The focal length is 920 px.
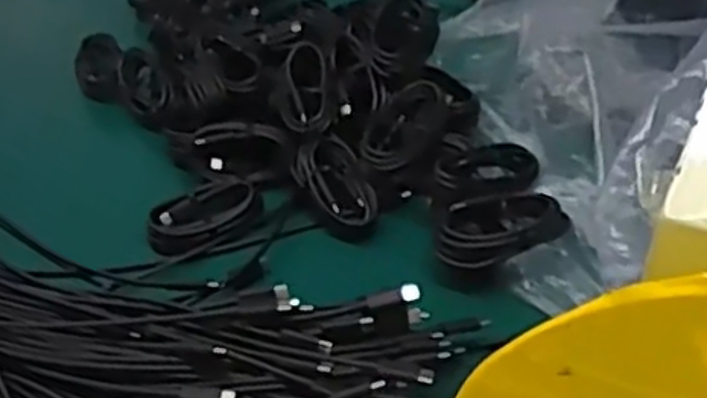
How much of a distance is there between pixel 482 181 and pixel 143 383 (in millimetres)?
251

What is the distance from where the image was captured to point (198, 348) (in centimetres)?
44.8

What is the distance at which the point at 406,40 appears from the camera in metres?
0.64

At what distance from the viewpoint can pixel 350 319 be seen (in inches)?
18.87

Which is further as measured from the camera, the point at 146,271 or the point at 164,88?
the point at 164,88

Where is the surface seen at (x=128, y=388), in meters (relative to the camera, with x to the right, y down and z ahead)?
(-0.113, 0.094, 0.446)

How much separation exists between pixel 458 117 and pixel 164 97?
0.686 feet

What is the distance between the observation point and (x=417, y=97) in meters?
0.61

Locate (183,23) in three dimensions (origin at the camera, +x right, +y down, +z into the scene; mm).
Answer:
(-134, -136, 727)

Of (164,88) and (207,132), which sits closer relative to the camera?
(207,132)

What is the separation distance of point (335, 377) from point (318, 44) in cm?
30.0

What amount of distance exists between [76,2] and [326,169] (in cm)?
40.5

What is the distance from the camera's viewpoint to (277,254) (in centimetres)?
55.4

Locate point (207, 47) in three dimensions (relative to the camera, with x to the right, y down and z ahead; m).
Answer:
(-0.108, -0.110, 0.683)

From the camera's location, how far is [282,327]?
18.44 inches

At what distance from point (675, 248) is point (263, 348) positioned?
0.866 ft

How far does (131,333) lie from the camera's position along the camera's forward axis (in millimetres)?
466

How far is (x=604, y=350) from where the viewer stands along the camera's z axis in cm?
21.0

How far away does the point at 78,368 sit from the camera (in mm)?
450

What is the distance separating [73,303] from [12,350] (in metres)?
0.05
